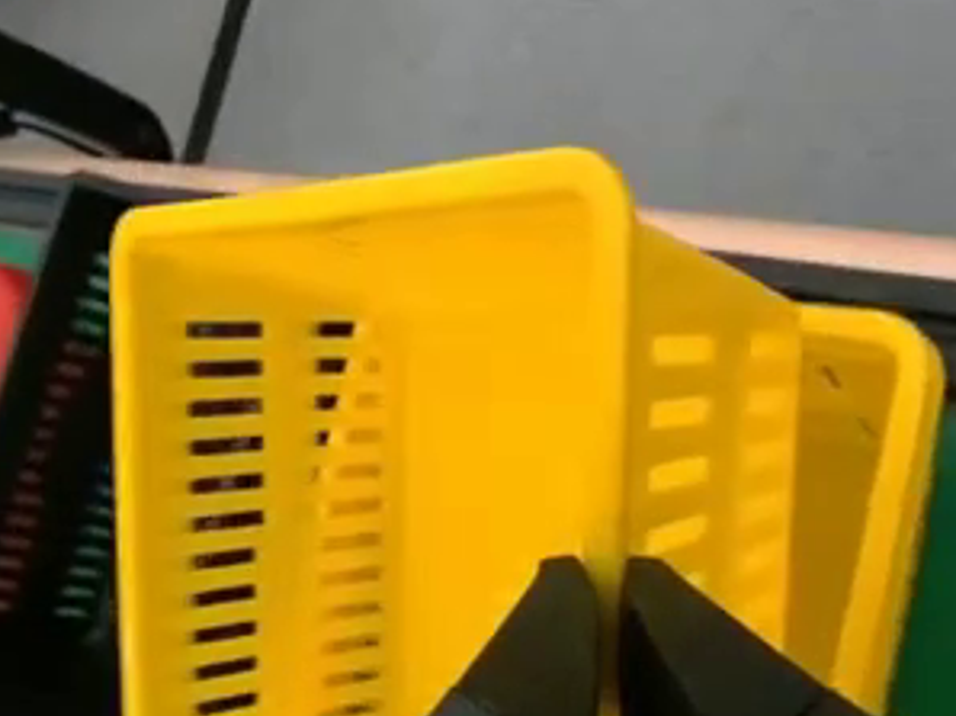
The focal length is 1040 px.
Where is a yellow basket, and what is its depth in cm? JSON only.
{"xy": [453, 383], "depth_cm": 17.4}
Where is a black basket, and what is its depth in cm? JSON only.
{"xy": [20, 614], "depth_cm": 30.9}
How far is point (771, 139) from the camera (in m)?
1.162
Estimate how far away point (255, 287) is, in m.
0.157
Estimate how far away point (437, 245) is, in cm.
13.8
